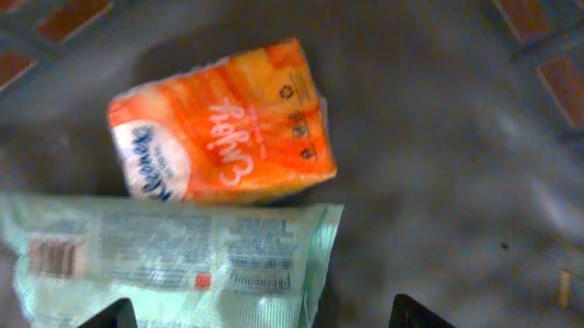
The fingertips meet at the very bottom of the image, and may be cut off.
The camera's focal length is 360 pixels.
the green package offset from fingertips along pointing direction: 2.5 cm
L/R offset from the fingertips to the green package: 1.5 cm to the left
